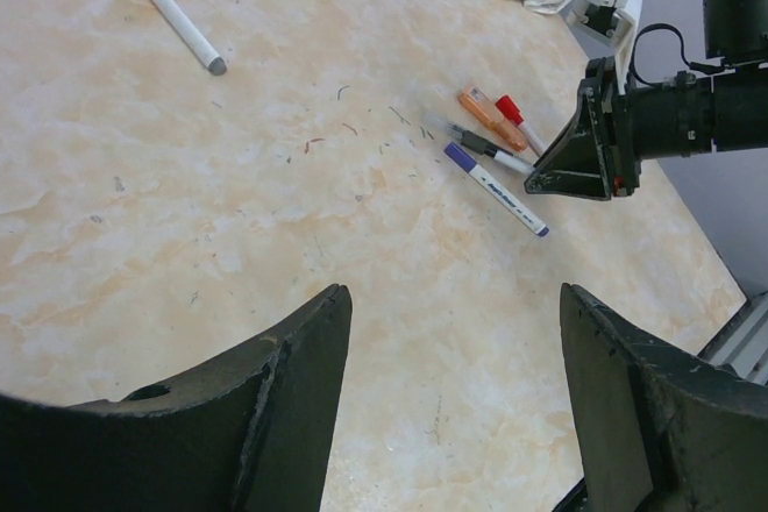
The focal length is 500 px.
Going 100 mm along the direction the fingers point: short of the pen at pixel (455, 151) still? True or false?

True.

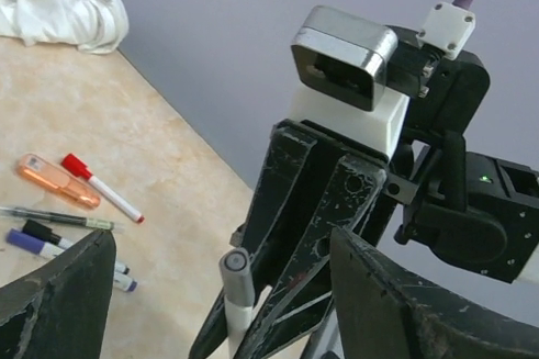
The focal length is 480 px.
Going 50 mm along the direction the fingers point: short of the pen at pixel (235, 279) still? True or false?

False.

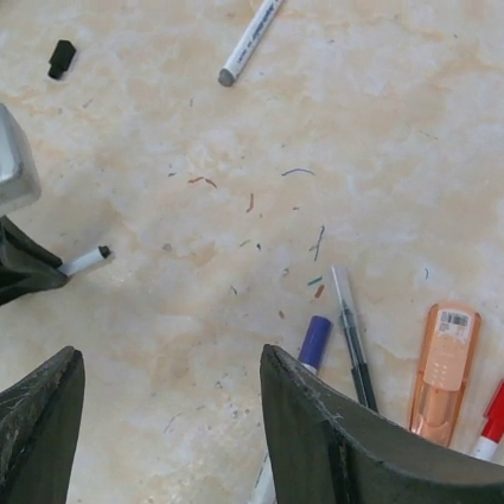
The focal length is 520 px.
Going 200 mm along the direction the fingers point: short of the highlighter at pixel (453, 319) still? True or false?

False.

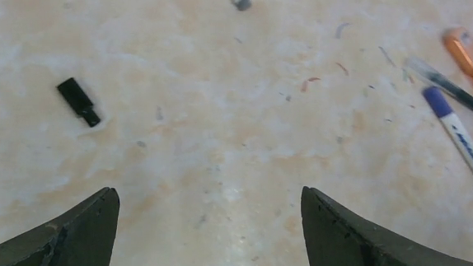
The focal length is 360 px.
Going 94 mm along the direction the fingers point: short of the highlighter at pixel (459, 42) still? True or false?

True.

